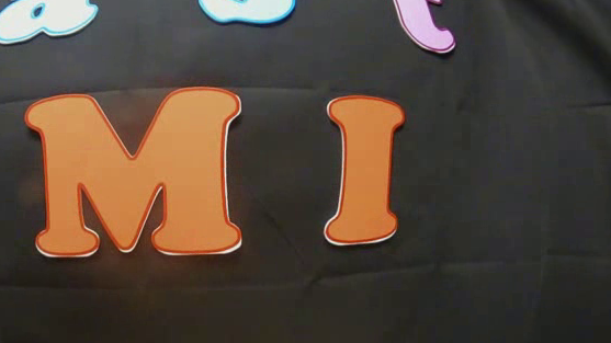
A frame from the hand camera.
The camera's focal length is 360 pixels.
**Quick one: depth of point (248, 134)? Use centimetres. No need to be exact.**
59

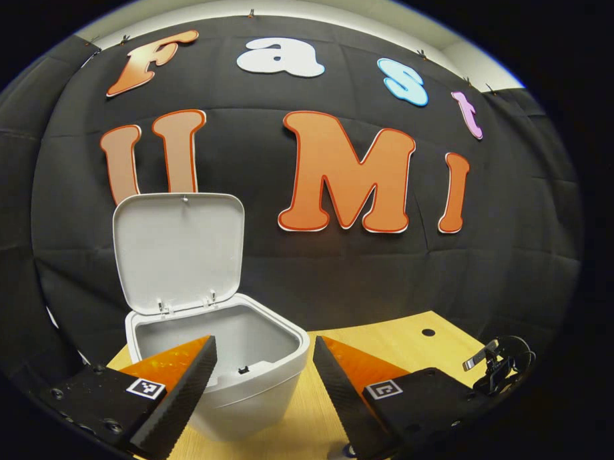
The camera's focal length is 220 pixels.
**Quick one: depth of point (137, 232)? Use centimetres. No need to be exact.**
21

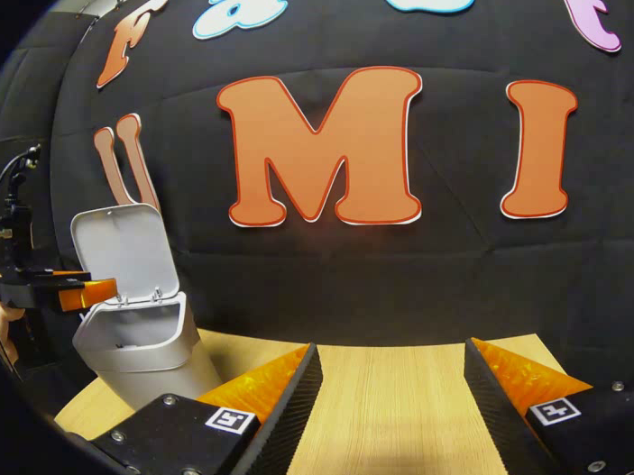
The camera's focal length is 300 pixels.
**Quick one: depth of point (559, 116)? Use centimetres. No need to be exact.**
35

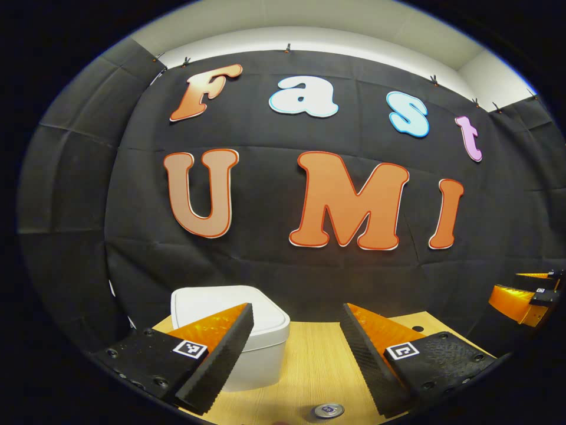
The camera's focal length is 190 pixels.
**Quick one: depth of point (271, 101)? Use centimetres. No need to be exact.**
55

